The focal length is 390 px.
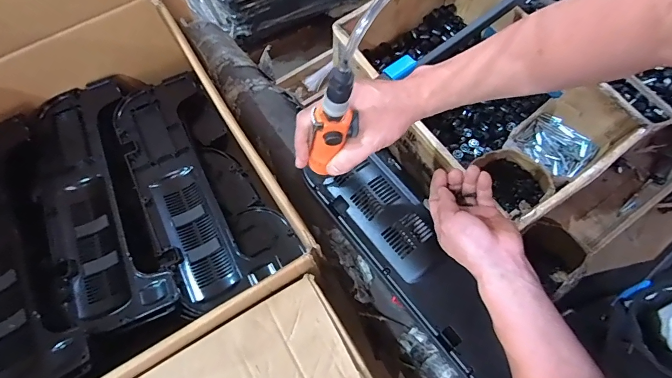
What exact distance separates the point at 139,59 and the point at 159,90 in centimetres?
8.4

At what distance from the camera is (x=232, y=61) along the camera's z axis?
73.1cm

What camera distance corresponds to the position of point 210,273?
63.4 centimetres

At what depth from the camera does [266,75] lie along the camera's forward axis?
753 millimetres

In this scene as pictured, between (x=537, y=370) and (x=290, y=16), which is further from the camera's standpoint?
(x=290, y=16)

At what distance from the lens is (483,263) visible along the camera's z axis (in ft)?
1.463

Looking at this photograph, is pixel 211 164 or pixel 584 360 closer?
pixel 584 360

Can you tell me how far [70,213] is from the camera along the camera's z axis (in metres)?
0.660

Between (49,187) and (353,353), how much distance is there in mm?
581

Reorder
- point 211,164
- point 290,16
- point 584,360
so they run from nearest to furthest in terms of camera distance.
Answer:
point 584,360, point 211,164, point 290,16

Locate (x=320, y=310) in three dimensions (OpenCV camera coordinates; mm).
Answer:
(-21, 165, 526)

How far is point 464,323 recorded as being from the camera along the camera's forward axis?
0.516 metres

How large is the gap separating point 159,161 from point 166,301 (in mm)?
261

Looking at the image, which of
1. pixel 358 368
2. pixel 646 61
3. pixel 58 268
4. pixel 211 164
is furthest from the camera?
pixel 211 164

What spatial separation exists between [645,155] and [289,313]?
35.16 inches

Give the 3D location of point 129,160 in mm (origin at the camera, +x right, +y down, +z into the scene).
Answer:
(-378, -53, 711)

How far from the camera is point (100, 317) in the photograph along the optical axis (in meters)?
0.595

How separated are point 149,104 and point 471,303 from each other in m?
0.679

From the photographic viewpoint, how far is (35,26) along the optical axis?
2.098ft

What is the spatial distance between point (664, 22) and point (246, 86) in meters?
0.588

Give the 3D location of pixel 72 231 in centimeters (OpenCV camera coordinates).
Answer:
(-44.2, 7.1, 65.1)

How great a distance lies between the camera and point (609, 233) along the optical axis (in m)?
0.827

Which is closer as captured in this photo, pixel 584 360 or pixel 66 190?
pixel 584 360
